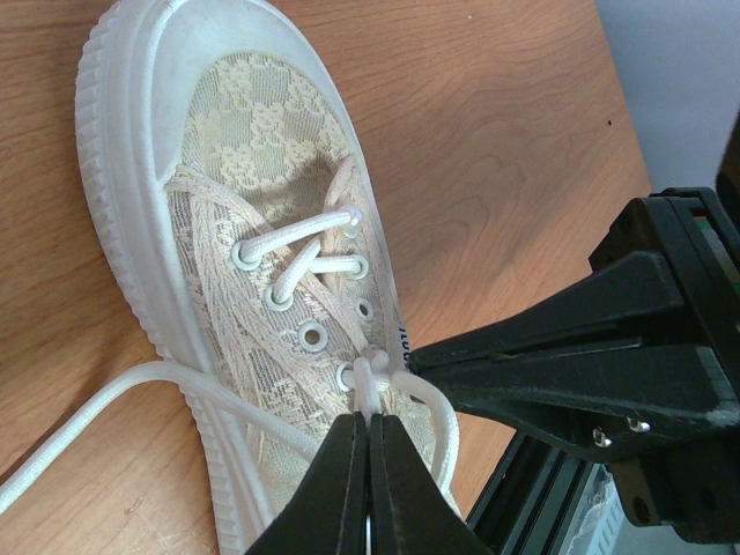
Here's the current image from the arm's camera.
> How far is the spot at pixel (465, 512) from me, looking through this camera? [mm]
258 millimetres
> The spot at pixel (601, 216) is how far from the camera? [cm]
44.1 centimetres
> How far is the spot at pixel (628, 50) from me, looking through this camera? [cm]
54.6 centimetres
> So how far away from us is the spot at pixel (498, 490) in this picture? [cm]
28.0 centimetres
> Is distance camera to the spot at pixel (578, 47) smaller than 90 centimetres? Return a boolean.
true
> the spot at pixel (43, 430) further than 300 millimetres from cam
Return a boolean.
false
